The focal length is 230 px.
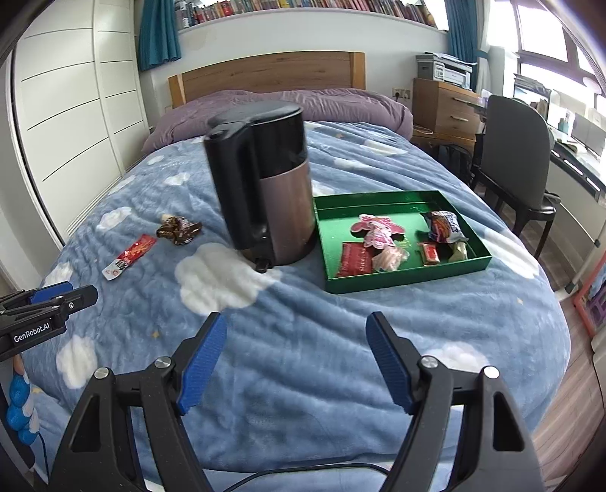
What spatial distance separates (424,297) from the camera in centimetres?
29.2

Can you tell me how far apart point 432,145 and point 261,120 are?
170.6 cm

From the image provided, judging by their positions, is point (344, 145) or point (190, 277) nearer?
point (190, 277)

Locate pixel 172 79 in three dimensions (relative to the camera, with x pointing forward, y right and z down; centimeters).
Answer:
(128.4, -99.7, -139.7)

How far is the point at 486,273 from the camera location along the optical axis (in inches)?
12.00

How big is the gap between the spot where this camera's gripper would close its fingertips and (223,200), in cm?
15.9

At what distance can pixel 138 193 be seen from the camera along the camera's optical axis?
653 mm

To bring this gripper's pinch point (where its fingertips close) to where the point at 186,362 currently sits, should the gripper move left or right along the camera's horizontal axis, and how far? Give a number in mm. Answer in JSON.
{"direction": "left", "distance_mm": 41}

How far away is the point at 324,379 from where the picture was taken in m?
0.227

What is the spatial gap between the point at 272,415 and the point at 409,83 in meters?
2.237

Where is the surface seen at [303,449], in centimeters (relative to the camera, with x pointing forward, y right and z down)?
(16.8, 0.8, 19.3)

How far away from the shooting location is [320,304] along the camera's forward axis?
11.81 inches

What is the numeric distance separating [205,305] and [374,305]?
241 mm

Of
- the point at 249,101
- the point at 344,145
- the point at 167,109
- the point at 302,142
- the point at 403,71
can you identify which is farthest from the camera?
the point at 167,109

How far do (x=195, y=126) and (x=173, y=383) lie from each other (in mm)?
1399

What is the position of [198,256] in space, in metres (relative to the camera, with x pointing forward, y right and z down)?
(0.391, -0.174, 0.006)

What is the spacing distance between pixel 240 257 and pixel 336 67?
1.751m

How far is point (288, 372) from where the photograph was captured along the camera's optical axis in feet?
0.775

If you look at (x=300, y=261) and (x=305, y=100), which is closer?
(x=300, y=261)

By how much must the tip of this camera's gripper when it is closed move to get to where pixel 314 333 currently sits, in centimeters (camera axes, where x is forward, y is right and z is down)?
(14.5, 2.1, 6.2)

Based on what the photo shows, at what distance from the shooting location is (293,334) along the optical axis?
0.276 metres

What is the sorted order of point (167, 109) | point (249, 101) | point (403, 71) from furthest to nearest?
point (167, 109)
point (403, 71)
point (249, 101)

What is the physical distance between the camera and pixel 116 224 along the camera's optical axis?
51.9cm

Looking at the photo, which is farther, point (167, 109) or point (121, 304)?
point (167, 109)

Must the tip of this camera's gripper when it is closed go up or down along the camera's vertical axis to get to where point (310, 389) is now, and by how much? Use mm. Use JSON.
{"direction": "down", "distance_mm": 110}

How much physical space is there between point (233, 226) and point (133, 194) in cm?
66.0

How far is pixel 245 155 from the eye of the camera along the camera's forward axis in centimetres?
23.8
